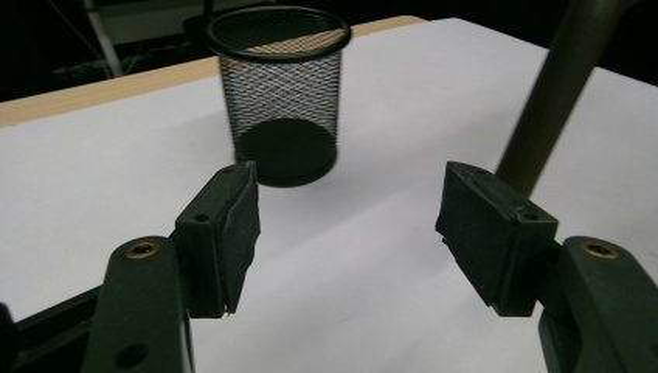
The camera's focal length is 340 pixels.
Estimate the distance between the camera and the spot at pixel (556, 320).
It's about 0.068 m away.
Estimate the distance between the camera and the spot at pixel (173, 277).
0.061 m from the camera.
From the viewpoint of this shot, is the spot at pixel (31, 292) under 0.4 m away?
Yes
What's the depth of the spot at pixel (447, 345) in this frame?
About 0.169 m.
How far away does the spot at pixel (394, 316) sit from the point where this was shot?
Somewhere near 0.179 m.
